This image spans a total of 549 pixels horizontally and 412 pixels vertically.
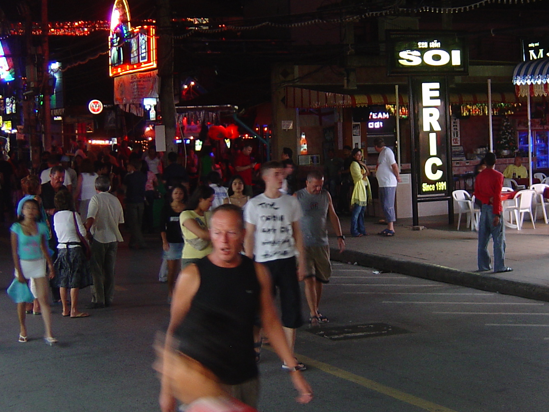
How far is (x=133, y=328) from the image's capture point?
34.7ft

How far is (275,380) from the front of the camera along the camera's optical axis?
794 centimetres

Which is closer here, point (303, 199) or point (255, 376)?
point (255, 376)

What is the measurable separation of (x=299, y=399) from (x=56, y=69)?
133 ft

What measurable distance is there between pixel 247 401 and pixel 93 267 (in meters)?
7.32

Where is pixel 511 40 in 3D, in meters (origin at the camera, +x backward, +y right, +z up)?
(-32.36, 9.16, 6.38)

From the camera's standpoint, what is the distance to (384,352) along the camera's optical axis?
8860 mm

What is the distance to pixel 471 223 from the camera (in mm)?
18726

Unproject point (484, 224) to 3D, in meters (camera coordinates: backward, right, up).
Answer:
(-12.93, 3.20, -0.29)

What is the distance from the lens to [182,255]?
9821mm

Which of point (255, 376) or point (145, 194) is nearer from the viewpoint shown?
point (255, 376)

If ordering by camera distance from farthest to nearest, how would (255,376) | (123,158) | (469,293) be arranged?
(123,158) → (469,293) → (255,376)

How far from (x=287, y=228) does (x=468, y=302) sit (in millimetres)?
4366

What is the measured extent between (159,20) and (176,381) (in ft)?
67.5

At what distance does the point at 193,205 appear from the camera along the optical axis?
9823 millimetres

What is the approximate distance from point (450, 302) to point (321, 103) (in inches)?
565

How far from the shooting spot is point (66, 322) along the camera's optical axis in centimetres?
1119

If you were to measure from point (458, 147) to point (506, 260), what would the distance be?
9.70 m

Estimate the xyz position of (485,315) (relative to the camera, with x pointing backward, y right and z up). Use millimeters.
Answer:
(-10689, 2647, -1378)

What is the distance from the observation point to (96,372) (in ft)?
28.1

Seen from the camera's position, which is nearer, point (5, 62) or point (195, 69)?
point (195, 69)

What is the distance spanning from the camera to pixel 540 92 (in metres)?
23.0

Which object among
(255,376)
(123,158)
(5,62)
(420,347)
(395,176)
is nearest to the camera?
(255,376)
